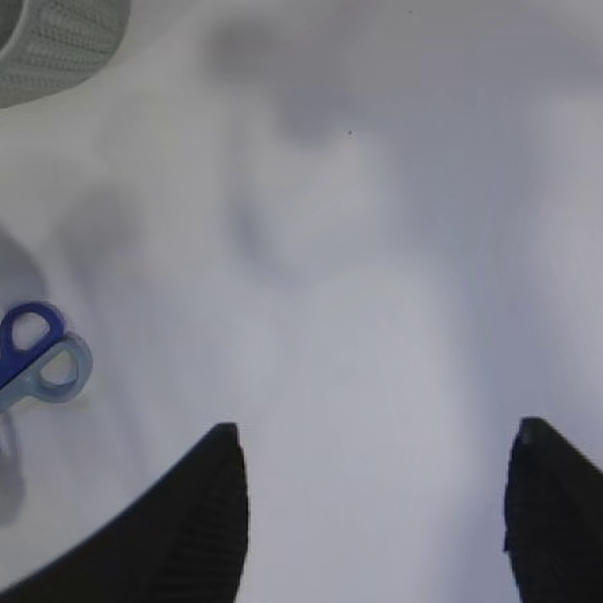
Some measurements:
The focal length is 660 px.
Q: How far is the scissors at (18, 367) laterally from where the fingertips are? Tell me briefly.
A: Roughly 0.171 metres to the left.
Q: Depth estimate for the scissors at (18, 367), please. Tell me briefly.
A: The camera is 0.329 metres from the scissors at (18, 367).
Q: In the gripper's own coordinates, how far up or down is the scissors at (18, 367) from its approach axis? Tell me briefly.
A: Shift 0.093 metres down.
